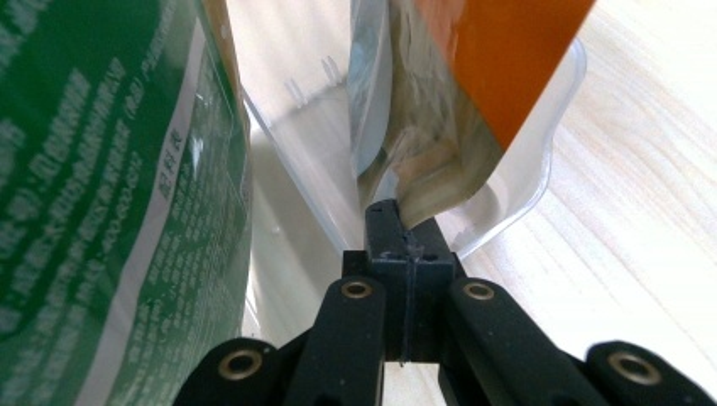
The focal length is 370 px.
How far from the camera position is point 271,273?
7.50 inches

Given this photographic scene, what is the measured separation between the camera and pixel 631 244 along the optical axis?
16.8 centimetres

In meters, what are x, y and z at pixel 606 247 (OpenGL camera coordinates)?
(0.115, -0.021, -0.169)

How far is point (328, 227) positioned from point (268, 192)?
4.1 cm

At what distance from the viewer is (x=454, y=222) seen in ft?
0.598

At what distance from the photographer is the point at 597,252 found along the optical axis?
169mm

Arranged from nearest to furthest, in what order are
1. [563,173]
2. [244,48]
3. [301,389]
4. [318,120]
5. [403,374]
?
[301,389] < [403,374] < [563,173] < [318,120] < [244,48]

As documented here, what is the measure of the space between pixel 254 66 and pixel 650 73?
22.7cm

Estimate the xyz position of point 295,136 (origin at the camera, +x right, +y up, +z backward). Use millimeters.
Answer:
(-37, 39, -214)

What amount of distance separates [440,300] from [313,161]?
5.64 inches

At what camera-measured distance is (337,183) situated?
0.201 meters

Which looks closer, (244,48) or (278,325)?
(278,325)

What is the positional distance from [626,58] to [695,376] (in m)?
0.159

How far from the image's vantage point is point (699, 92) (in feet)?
0.616

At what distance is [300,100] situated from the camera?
22.1cm

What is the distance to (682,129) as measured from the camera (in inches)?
7.19

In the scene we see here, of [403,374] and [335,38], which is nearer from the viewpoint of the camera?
[403,374]
